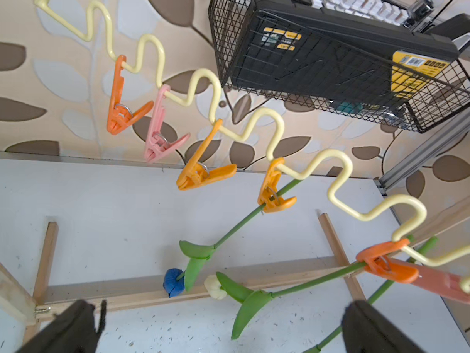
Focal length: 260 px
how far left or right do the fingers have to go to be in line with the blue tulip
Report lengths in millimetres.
Left by 75 mm.

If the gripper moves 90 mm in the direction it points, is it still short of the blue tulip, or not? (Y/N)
Y.

